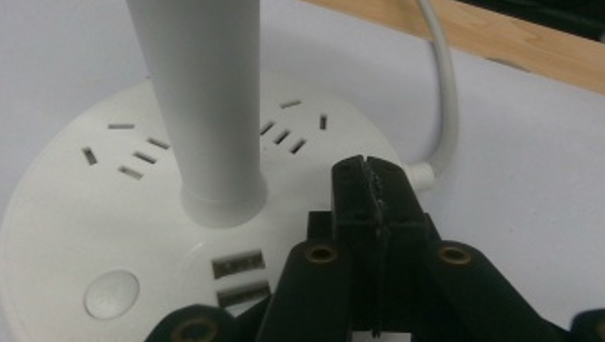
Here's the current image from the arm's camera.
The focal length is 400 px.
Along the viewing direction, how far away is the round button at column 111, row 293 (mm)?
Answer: Maybe 98 mm.
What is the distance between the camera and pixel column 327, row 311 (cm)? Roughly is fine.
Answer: About 6 cm from the camera.
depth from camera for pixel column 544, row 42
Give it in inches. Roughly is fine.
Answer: Pixel column 544, row 42 sits about 11 in away.
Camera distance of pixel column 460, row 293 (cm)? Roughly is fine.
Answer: 6 cm or so.
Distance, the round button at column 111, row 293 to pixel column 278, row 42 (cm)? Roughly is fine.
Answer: ~16 cm
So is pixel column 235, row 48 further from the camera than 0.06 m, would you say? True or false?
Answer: True.
